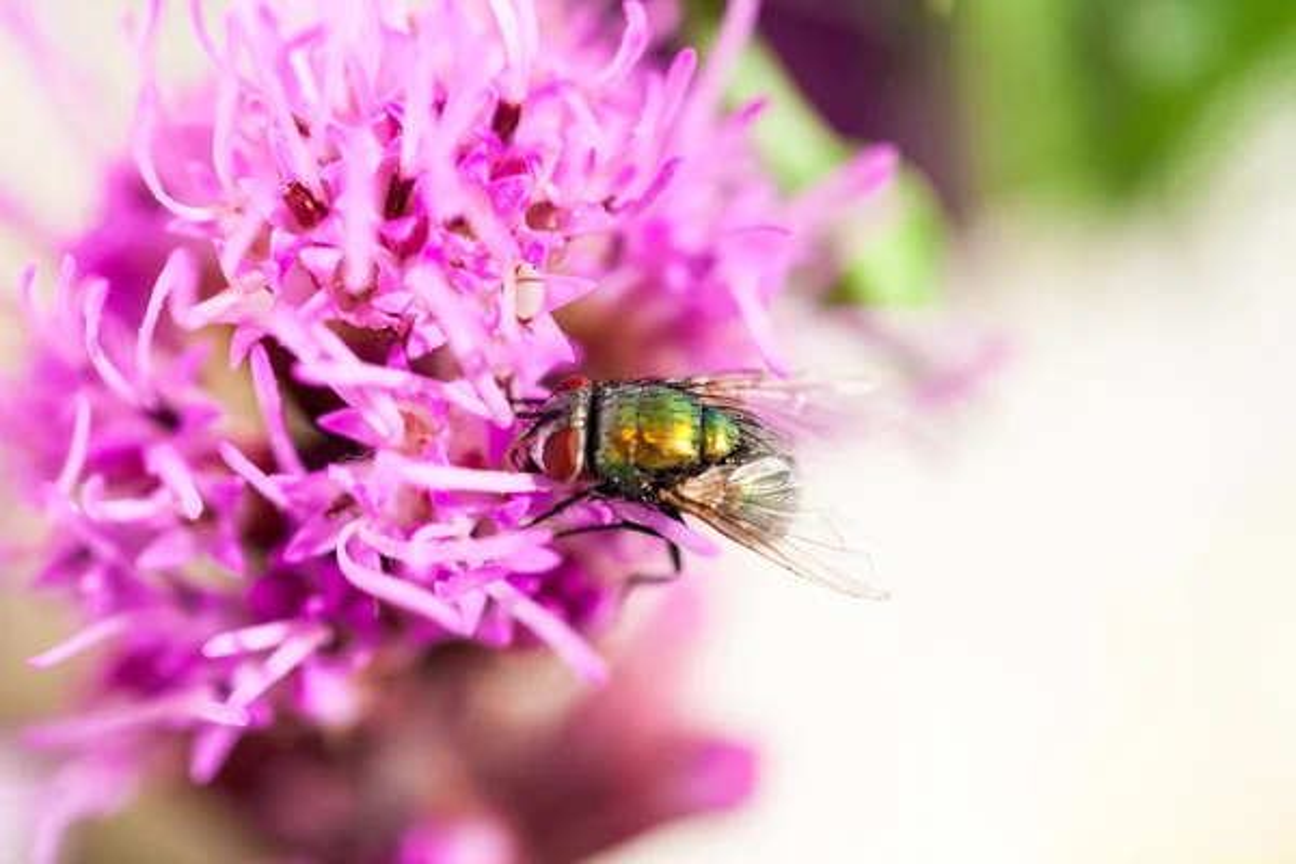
Taking depth into account, the point at [452, 135] and the point at [681, 525] are 1.2 centimetres apart.
From where the picture was taken, the green fly at [694, 459] is about 6.5 centimetres away.
Seen from the camera, the point at [1139, 631] lies at a depth of 8.7 centimetres.
From the viewpoint of this photo, the point at [681, 525] is 6.5 centimetres away.
The estimated depth of the point at [1040, 76] from the camera is 9.0 centimetres.
